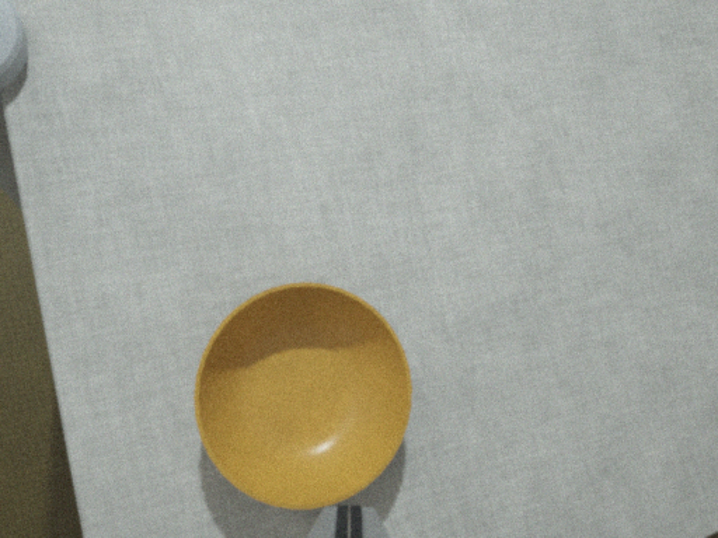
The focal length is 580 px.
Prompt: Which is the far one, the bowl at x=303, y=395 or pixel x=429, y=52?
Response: pixel x=429, y=52

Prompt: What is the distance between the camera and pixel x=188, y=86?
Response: approx. 45.9 centimetres

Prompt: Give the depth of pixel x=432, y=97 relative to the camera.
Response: approx. 52.5 centimetres

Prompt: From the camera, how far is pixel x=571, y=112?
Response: approx. 57.1 centimetres

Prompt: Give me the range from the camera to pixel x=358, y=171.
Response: approx. 49.0 centimetres

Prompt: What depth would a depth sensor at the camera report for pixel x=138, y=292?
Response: approx. 42.1 centimetres

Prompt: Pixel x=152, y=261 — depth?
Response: approx. 42.8 centimetres

